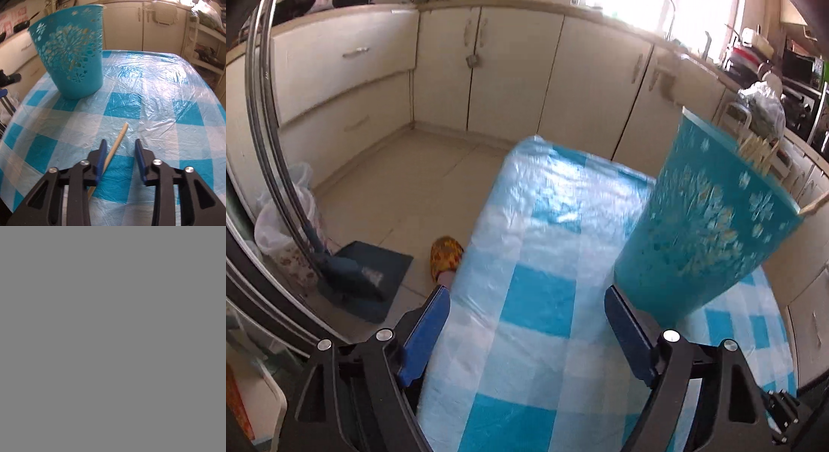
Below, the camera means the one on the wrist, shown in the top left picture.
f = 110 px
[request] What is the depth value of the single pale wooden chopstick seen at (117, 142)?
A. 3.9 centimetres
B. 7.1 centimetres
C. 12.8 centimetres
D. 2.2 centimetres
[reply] C
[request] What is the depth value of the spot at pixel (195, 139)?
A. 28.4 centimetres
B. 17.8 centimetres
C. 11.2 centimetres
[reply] C
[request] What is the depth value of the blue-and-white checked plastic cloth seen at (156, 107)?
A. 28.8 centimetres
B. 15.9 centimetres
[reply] B
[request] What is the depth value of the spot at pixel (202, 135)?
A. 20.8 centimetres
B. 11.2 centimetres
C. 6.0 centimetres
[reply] B
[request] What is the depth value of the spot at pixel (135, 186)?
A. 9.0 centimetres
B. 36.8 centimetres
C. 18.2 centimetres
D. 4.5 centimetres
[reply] A
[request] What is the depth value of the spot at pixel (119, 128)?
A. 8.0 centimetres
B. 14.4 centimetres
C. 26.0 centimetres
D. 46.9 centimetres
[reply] B
